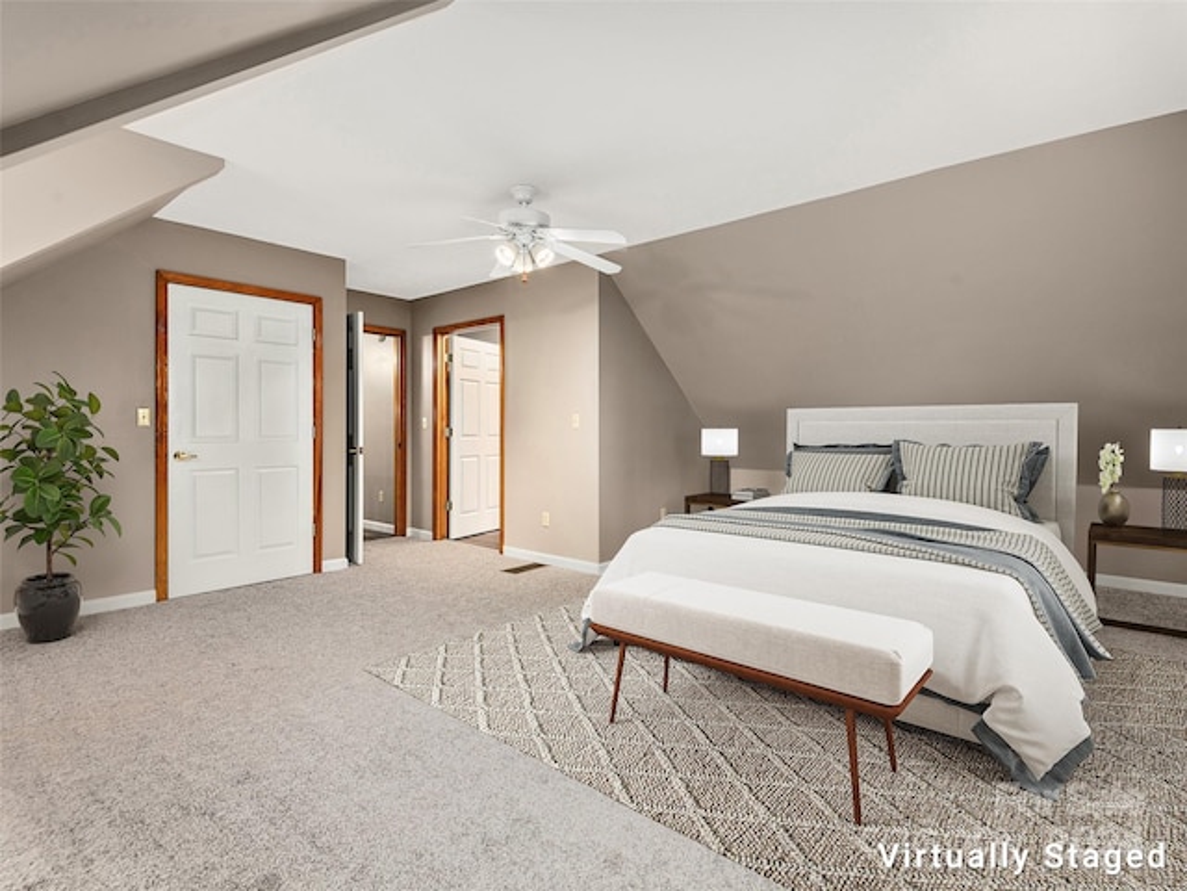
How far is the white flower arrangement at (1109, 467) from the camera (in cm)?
377.5
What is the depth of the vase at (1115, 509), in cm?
371.9
